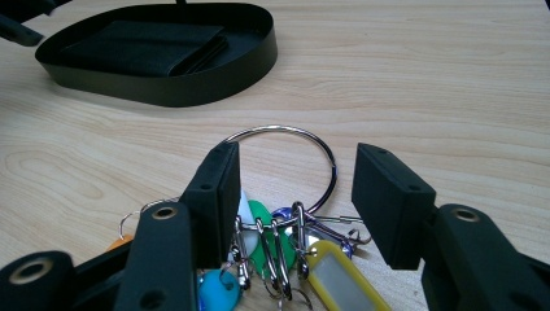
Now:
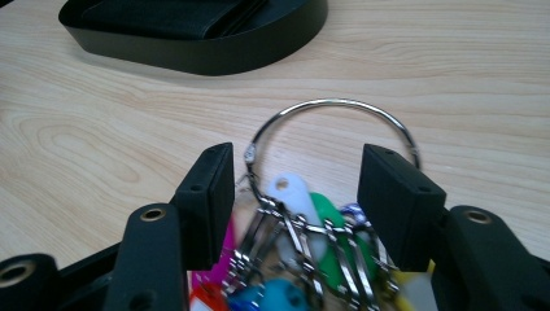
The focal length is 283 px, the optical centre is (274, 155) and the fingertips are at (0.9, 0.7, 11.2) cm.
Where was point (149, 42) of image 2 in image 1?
[119, 78]
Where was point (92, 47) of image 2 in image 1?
[66, 82]
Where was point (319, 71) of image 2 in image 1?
[266, 104]
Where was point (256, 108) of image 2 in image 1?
[210, 134]
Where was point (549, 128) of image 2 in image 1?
[433, 146]
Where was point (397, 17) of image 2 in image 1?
[332, 61]
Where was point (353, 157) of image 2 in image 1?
[287, 172]
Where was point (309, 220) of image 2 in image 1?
[244, 220]
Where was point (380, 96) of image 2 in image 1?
[313, 123]
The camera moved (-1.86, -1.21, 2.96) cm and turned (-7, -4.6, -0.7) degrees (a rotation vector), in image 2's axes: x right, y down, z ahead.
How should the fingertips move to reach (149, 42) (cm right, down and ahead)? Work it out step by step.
Same point in image 1: (119, 78)
Lens distortion: small
With the camera's turn undone = (119, 78) rotated by (7, 4.6, 0.7) degrees = (143, 42)
Shift in x = 143 − 149 = -6 px, too small to triangulate
Estimated depth ≈ 21.7 cm
Right of the camera = (x − centre x) × depth / focal length = (149 − 274) × 21.7 / 283 = -9.6 cm
Down from the camera = (y − centre y) × depth / focal length = (42 − 155) × 21.7 / 283 = -8.7 cm
From the fingertips = (right, down, depth) − fingertips = (-9.6, -8.7, 21.7) − (0.9, 0.7, 11.2) = (-10.5, -9.4, 10.5) cm
Between the fingers? no
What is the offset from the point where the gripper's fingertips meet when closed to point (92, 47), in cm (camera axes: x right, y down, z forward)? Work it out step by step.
Same point in image 1: (66, 82)
Lens distortion: small
With the camera's turn undone = (66, 82) rotated by (7, 4.6, 0.7) degrees = (93, 46)
Shift in x = 93 − 92 = 1 px, too small to triangulate
Estimated depth ≈ 27.2 cm
Right of the camera ≈ -17.7 cm
Down from the camera ≈ -10.5 cm
From the fingertips = (right, down, depth) − fingertips = (-17.7, -10.5, 27.2) − (0.9, 0.7, 11.2) = (-18.6, -11.2, 16.0) cm
Between the fingers? no
